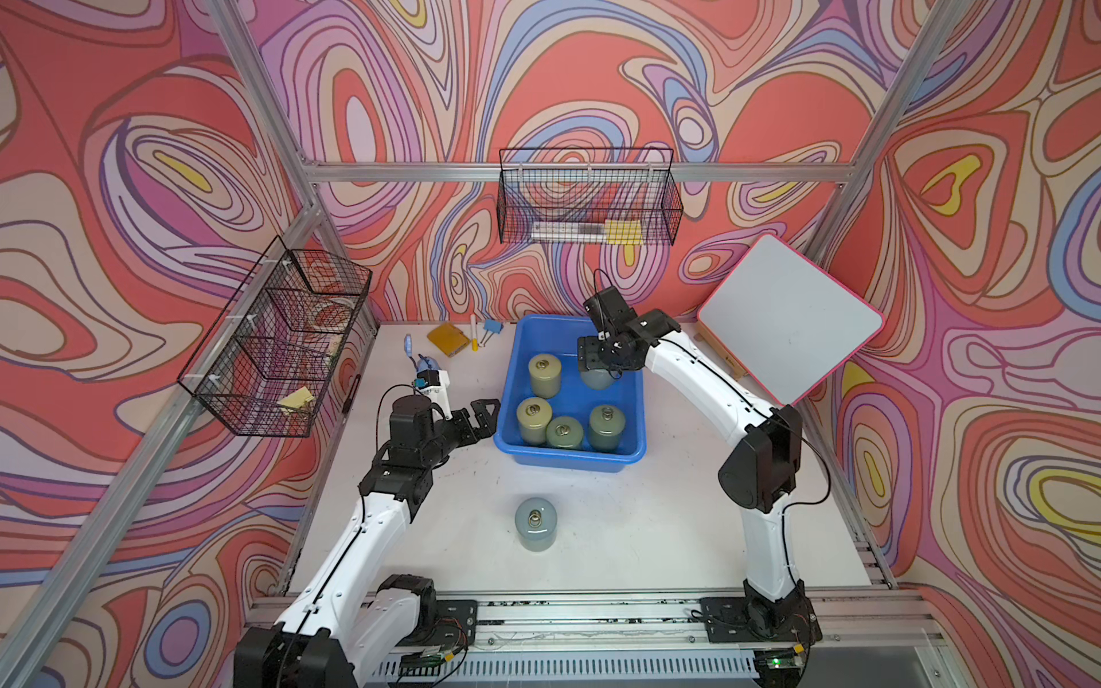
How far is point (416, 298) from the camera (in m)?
1.201
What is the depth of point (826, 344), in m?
0.909
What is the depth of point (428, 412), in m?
0.627
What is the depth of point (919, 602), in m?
0.780
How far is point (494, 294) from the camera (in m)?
1.187
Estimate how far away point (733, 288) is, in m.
1.108
